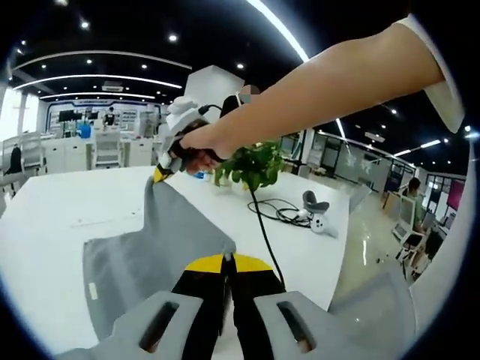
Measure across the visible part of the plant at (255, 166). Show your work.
True span ~ 35.9 cm
Endpoints: (214, 176), (282, 161)
Span in the image = sqrt((282 - 214)**2 + (176 - 161)**2) = 70 px
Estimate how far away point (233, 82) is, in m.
3.310
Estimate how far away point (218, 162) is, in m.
0.316
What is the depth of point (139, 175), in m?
0.791
